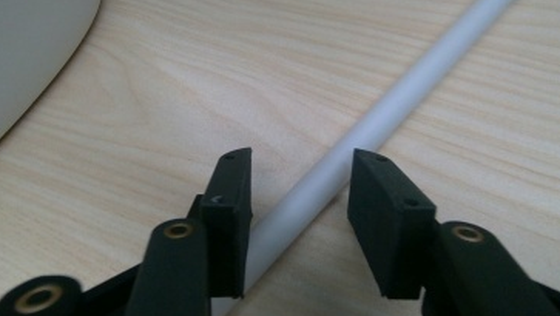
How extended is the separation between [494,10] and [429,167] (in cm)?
9.0

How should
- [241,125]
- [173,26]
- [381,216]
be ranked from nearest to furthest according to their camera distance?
[381,216] < [241,125] < [173,26]

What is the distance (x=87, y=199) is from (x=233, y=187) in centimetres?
6.8

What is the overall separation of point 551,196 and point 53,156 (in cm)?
17.7

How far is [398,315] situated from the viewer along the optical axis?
9.9 centimetres

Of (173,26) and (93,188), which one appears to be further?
(173,26)

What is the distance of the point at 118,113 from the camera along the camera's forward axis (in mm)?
129

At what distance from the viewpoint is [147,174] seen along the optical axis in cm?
11.7

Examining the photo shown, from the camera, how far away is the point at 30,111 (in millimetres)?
128

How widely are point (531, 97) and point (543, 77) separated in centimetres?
1.3

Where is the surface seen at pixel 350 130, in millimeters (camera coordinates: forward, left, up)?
(124, -26, 10)

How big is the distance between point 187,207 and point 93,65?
3.14 inches

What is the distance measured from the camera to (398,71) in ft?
0.464

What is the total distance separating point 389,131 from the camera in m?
0.125

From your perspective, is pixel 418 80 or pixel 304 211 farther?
pixel 418 80

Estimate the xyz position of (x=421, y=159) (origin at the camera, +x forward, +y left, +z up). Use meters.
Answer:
(0.123, -0.051, -0.001)

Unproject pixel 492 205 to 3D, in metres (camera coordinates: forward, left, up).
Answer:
(0.116, -0.072, -0.016)

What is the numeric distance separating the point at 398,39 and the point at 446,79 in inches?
1.09

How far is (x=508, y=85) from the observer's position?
13.9cm

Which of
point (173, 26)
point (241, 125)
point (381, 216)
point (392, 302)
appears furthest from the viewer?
point (173, 26)

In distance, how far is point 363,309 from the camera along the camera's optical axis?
100 mm

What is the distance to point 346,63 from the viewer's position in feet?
0.469

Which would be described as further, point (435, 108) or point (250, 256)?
point (435, 108)
